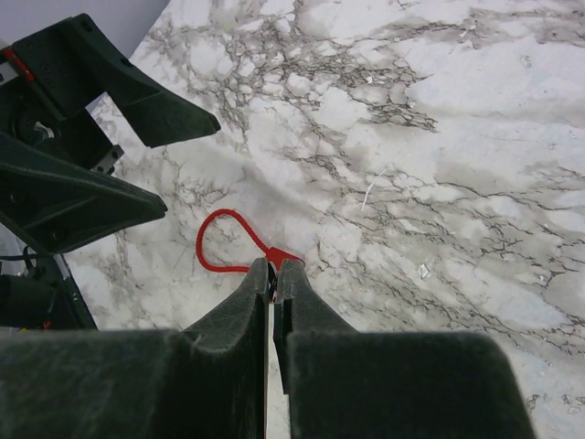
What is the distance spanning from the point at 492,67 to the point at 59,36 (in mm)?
322

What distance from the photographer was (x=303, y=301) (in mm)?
96

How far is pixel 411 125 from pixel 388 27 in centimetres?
12.1

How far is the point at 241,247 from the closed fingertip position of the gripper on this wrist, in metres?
0.211

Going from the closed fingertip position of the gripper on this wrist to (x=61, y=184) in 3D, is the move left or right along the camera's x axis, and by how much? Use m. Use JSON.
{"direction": "left", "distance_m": 0.118}

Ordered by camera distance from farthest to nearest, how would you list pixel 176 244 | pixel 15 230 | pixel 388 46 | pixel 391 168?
pixel 176 244 > pixel 388 46 > pixel 391 168 > pixel 15 230

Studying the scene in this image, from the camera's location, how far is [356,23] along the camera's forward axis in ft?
1.240

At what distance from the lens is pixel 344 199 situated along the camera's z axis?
31.6cm

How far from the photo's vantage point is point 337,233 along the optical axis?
1.012ft

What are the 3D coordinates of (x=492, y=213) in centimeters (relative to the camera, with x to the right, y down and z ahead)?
(14.0, -0.5, 25.3)

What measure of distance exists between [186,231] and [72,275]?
0.211 meters

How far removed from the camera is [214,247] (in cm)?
37.4

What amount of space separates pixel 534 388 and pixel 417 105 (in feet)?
0.740

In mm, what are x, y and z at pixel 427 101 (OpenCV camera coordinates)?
(114, -103, 308)

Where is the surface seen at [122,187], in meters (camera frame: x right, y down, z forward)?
(-0.094, -0.018, 0.195)

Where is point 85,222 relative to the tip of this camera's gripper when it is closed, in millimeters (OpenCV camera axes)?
(-116, -17, 62)

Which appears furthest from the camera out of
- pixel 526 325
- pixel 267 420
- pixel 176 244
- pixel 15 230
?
pixel 176 244

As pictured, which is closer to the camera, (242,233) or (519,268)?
(519,268)

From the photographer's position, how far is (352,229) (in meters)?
0.303

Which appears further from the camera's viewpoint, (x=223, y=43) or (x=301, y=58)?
(x=223, y=43)

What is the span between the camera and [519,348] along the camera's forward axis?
8.67 inches

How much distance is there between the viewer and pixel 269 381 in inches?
3.11

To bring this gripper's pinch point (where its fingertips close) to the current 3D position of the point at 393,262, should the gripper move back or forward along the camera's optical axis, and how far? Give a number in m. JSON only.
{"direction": "forward", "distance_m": 0.127}

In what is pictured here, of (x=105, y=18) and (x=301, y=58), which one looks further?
(x=105, y=18)

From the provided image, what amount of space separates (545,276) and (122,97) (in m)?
0.315

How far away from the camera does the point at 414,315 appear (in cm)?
25.7

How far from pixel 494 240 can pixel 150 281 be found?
1.128 ft
